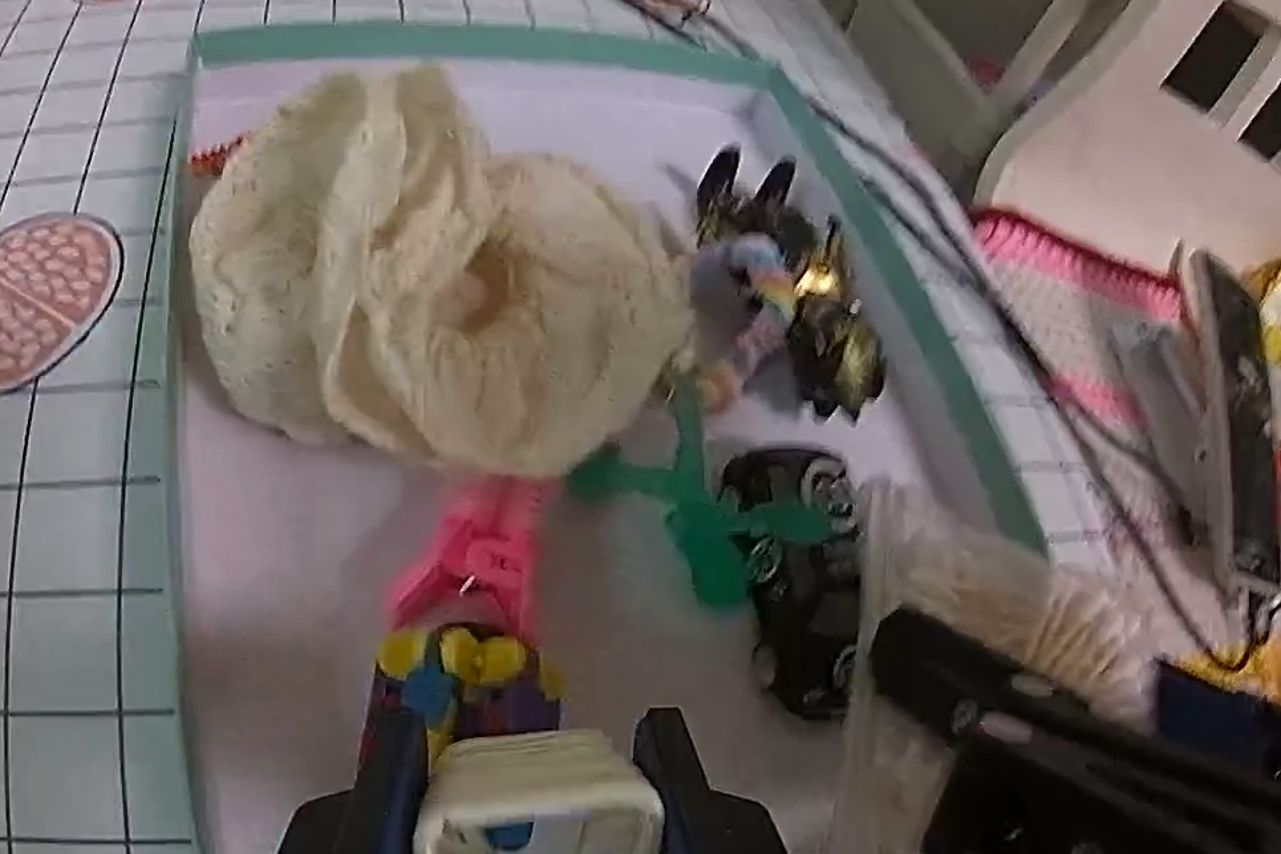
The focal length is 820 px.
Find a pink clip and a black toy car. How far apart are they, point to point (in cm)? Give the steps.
Pink clip: pixel (494, 518), depth ≈ 17.7 cm
Black toy car: pixel (803, 591), depth ≈ 18.7 cm
Offset in the image plane ≈ 7.6 cm
Depth offset = 18.7 − 17.7 = 1.0 cm
Straight-line distance = √(offset in the image plane² + depth offset²) = √(7.6² + 1.0²) = 7.7 cm
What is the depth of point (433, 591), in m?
0.169
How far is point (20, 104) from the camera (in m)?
0.238
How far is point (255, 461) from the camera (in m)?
0.196
